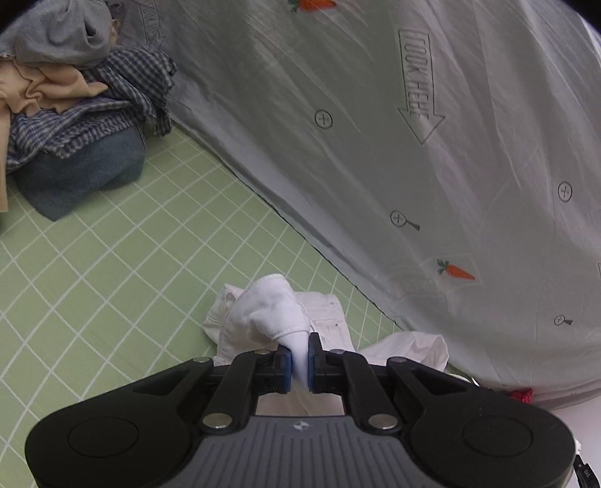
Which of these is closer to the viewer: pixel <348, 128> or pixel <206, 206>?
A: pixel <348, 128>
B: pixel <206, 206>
A
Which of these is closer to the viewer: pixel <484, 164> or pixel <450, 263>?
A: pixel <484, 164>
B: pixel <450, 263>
A
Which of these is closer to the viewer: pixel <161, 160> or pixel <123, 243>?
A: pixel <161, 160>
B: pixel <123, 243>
B
